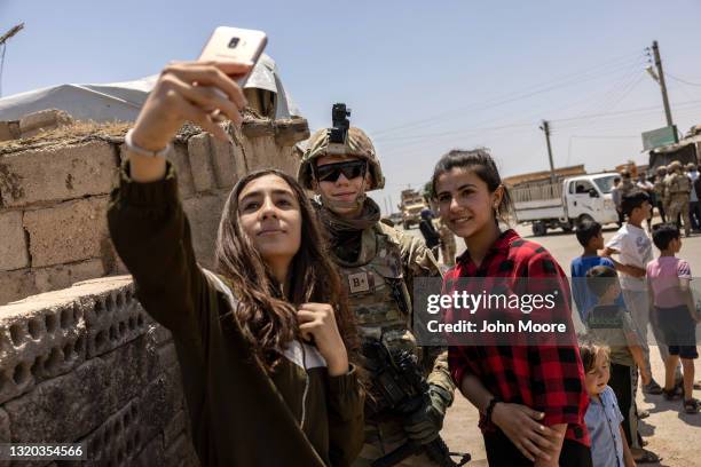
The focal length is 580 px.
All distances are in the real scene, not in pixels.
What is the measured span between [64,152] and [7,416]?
2.89 m

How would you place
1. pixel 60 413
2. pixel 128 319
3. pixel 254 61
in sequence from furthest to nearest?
pixel 128 319 > pixel 60 413 > pixel 254 61

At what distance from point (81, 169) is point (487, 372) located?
3195 mm

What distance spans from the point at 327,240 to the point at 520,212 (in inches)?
857

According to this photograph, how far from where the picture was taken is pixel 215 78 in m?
1.04

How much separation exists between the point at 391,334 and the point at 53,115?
13.7 feet

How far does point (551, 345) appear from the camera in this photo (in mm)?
1911

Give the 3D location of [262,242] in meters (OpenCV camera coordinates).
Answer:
(-0.25, 0.02, 1.66)

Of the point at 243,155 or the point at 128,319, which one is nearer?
the point at 128,319

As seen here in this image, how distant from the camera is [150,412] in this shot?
8.08 ft

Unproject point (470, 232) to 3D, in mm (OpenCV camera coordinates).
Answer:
(450, -2, 2166)

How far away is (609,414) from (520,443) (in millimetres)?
1213

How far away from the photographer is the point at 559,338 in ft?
6.29

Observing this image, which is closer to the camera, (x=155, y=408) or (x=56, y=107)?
(x=155, y=408)

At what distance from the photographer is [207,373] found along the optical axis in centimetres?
134

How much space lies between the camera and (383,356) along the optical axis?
231 centimetres

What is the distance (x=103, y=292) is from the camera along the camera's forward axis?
2186 mm

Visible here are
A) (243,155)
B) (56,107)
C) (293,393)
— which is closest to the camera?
(293,393)

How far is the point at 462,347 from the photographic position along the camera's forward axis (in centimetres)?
221

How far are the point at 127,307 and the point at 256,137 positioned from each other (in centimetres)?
278

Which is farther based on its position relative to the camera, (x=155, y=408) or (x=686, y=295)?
(x=686, y=295)

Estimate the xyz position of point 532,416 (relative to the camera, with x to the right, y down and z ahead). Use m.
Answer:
(0.60, 0.60, 1.90)

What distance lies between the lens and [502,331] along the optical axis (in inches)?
79.0
